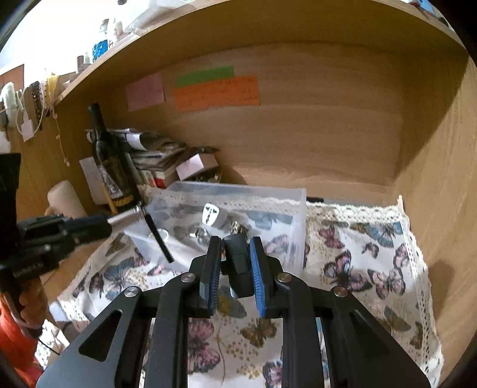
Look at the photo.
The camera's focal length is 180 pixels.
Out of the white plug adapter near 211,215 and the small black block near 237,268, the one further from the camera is the white plug adapter.
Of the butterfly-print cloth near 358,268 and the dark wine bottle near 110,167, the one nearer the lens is the butterfly-print cloth.
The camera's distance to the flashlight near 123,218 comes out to 0.159 metres.
